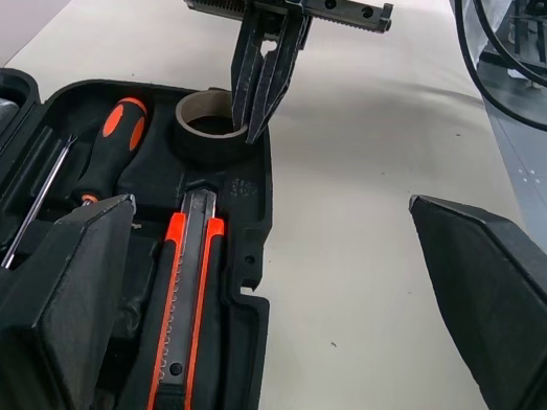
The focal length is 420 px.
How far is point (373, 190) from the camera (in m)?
0.26
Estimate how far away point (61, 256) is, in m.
0.07
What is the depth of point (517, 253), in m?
0.07
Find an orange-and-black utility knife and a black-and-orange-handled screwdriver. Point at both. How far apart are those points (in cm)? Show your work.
Orange-and-black utility knife: pixel (189, 302), depth ≈ 19.1 cm
Black-and-orange-handled screwdriver: pixel (110, 140), depth ≈ 24.4 cm
Offset across the image ≈ 9.7 cm
Depth offset = 24.4 - 19.1 = 5.3 cm
Distance = sqrt(offset across the image^2 + depth offset^2) = sqrt(9.7^2 + 5.3^2) = 11.1 cm
